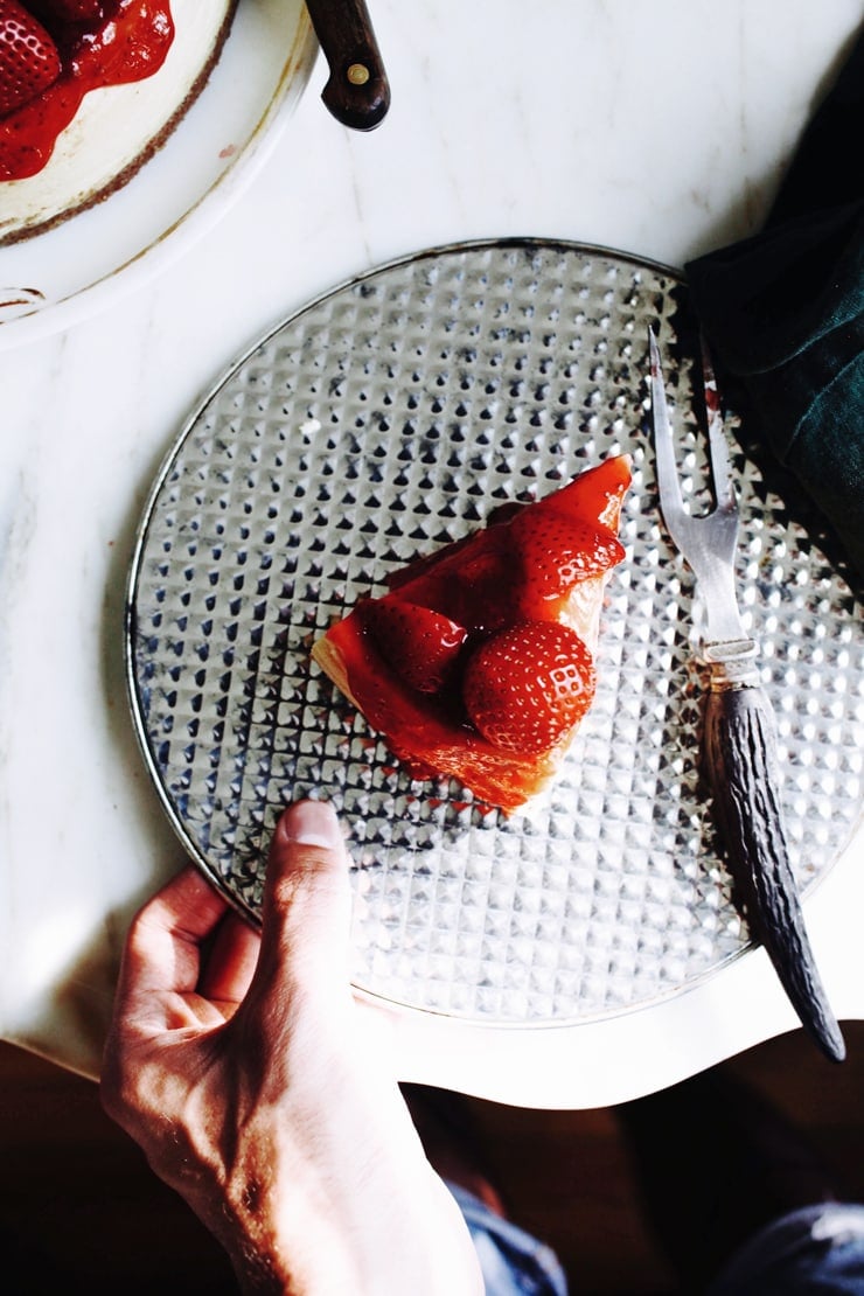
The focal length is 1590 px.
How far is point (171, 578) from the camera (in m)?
0.54
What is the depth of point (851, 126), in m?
0.53
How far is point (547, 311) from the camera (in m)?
0.54
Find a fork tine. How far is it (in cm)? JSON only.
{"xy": [663, 443], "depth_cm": 53.7}
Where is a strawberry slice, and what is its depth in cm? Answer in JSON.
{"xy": [529, 685], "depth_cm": 48.8}
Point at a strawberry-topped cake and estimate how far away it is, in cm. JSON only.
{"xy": [488, 642], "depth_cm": 49.7}
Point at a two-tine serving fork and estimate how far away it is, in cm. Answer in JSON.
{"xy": [743, 718], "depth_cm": 52.3}
